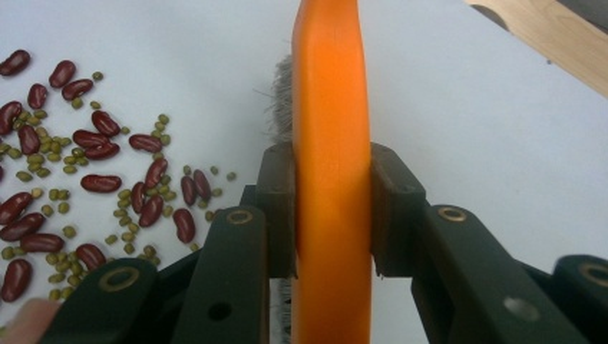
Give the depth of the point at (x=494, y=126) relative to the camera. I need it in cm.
20.7 cm
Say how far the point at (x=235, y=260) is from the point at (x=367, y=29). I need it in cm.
19.7 cm
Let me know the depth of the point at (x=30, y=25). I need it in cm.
16.5 cm
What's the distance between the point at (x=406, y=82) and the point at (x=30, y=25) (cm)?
21.7 cm
